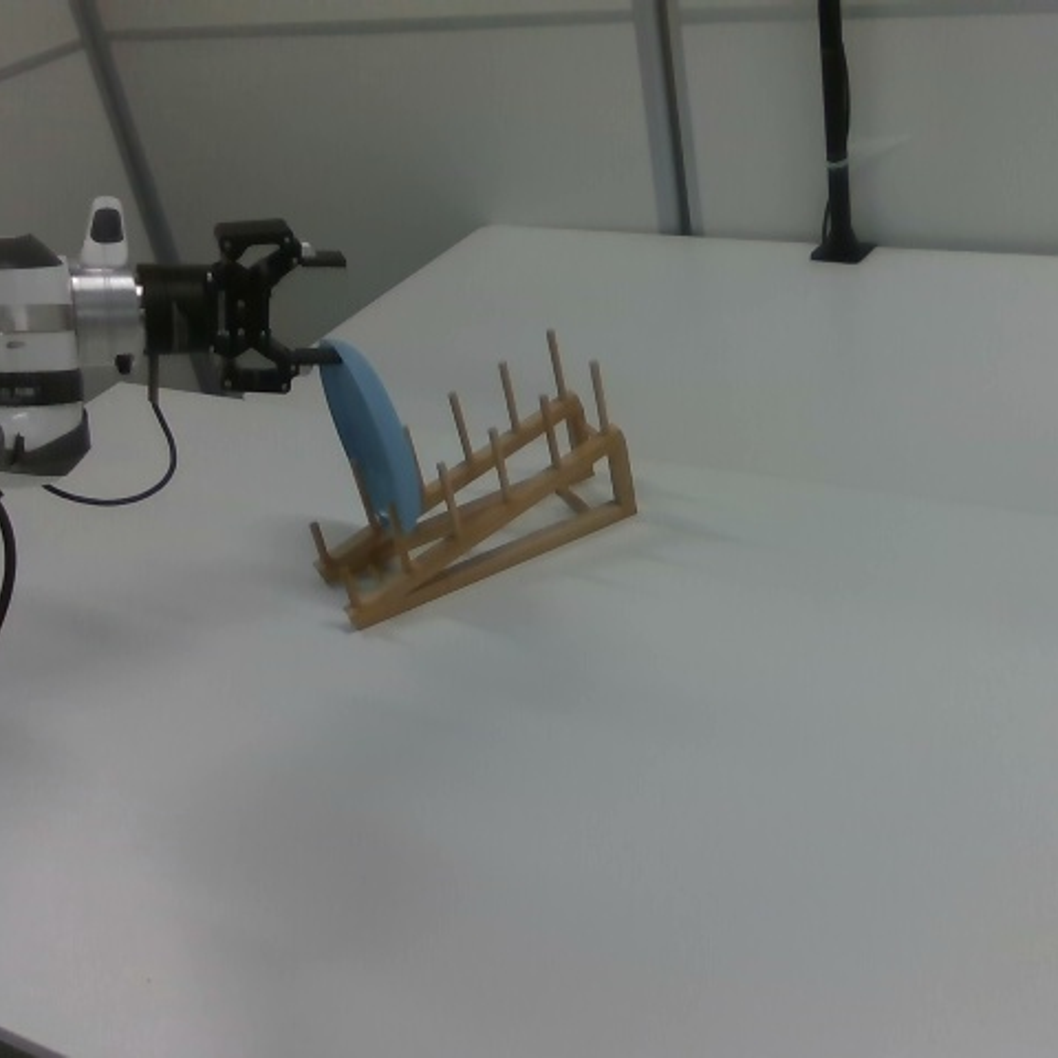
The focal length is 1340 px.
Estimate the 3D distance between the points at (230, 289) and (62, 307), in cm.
16.8
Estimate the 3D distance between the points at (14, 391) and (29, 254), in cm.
9.9
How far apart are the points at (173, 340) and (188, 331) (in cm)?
1.4
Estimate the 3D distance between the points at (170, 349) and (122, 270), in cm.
7.2
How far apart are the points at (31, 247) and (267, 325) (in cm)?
22.0
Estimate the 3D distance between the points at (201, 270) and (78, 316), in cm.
10.9
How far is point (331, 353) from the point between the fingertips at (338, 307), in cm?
4.2
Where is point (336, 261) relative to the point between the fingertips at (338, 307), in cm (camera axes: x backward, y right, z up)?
3.5, 0.6, 3.4
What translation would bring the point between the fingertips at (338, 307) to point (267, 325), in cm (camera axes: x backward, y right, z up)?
3.2, -5.3, -2.0
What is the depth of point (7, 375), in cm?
94.3
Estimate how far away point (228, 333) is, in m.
1.14
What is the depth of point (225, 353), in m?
1.14
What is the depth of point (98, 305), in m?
1.05
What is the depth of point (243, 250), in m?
1.10
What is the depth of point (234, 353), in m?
1.15
